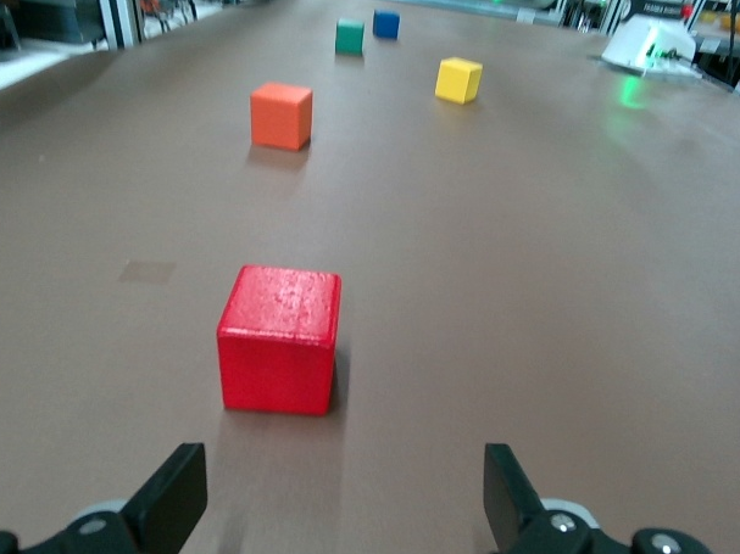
The point at (390, 163) is it farther from camera than the point at (5, 219)? (Y/N) Y
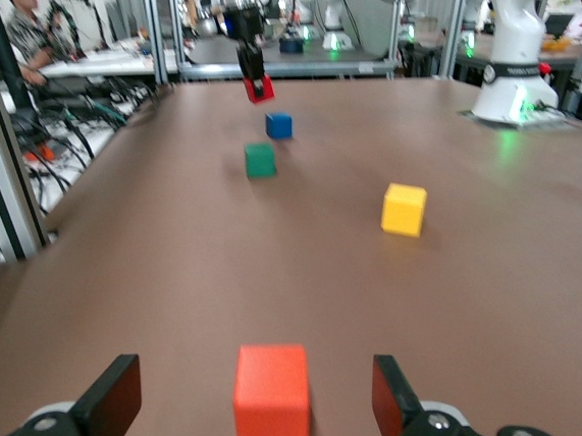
The point at (101, 158) is it farther from camera than the point at (89, 96)? (Y/N) N
